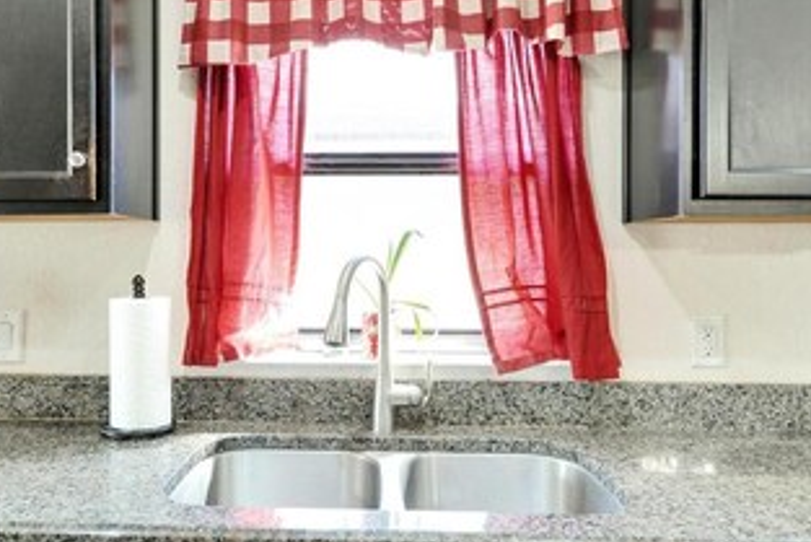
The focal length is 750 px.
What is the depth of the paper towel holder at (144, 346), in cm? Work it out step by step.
Endpoints: (140, 274), (140, 438)
Actual size ≈ 34.6 cm
Apparent size = 438 - 274 = 164 px
Depth = focal length · actual size / apparent size = 750 · 34.6 / 164 = 158.2 cm
